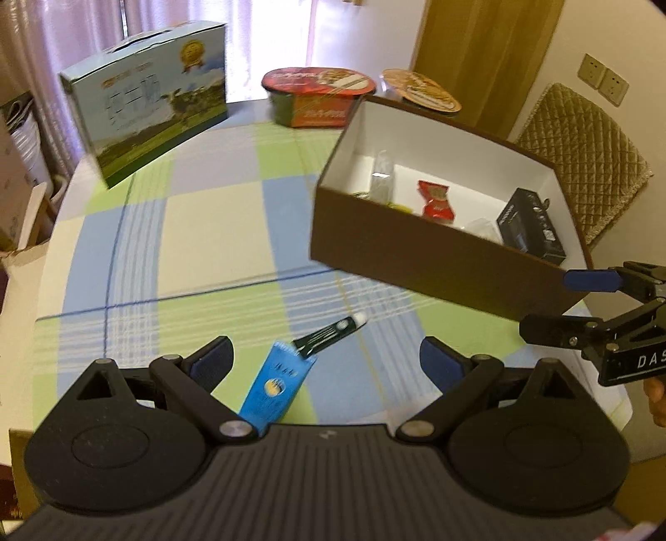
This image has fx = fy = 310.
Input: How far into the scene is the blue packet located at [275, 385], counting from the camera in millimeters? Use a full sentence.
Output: The blue packet located at [275, 385] sits 271 mm from the camera.
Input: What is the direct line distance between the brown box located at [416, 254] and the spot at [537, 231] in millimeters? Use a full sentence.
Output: Going straight from the brown box located at [416, 254] to the spot at [537, 231] covers 190 mm.
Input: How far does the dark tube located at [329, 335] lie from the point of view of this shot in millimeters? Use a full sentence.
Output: The z-distance from the camera to the dark tube located at [329, 335] is 308 mm.
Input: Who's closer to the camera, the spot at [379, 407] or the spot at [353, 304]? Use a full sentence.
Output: In the depth comparison of the spot at [379, 407] and the spot at [353, 304], the closer one is the spot at [379, 407].
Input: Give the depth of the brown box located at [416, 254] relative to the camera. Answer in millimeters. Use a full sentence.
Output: The brown box located at [416, 254] sits 308 mm from the camera.
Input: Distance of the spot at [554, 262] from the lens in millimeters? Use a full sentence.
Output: The distance between the lens and the spot at [554, 262] is 327 mm.
